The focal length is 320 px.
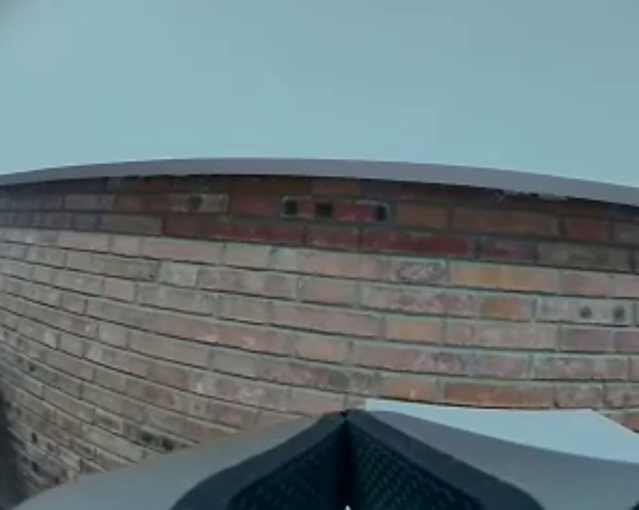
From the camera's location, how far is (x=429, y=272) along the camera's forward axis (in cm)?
63.7

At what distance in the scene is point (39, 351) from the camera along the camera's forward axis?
837mm

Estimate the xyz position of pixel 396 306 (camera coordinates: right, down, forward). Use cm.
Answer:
(15.6, 10.5, 64.0)

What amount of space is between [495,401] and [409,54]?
71.1cm

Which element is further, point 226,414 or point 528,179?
point 226,414

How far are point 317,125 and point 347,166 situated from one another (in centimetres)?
9.5

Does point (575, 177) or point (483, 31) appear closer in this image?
point (575, 177)

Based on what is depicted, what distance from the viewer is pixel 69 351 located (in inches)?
31.75

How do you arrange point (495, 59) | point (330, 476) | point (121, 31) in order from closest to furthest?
point (330, 476)
point (495, 59)
point (121, 31)

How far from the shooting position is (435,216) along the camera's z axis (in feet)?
2.137

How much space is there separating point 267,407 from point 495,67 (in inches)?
32.99

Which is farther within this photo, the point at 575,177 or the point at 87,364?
the point at 87,364

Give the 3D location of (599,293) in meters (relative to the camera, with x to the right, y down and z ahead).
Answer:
(0.591, 0.081, 0.553)

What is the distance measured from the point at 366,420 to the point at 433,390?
0.586 metres

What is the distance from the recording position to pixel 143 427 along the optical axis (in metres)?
0.720

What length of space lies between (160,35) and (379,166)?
692 millimetres

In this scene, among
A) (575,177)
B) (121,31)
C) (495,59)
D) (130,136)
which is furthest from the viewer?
(121,31)

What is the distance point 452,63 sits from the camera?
54.4 centimetres

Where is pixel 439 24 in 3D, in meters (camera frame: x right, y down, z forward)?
(0.243, -0.476, 0.562)

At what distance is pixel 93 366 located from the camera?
2.556ft

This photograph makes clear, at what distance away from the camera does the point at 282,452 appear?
7.9 cm

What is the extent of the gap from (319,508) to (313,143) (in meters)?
0.567

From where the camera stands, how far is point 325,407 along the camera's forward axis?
638mm
